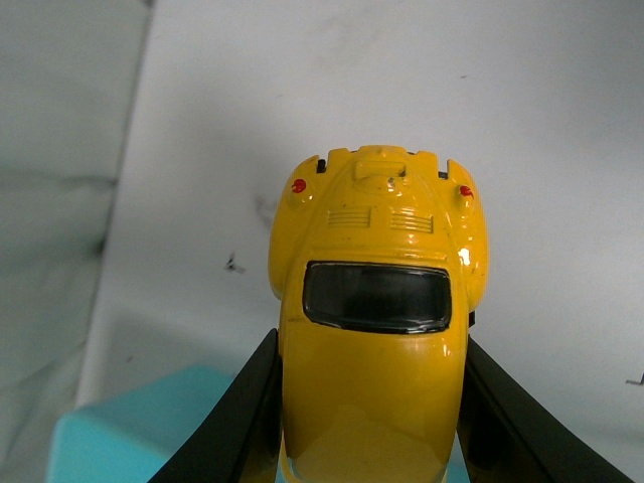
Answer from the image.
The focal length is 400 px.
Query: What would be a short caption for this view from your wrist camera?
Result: Yellow toy car held in a gripper
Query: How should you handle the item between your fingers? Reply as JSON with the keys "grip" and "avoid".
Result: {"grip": "firm but gentle, from both sides", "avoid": "squeezing hard or letting the smooth surface slip"}
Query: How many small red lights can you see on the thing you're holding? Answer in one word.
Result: Two
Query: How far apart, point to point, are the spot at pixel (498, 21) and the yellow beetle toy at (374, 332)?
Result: 9.8 inches
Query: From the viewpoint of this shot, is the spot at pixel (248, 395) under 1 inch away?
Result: No
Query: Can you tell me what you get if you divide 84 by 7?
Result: 84 divided by 7 is 12.
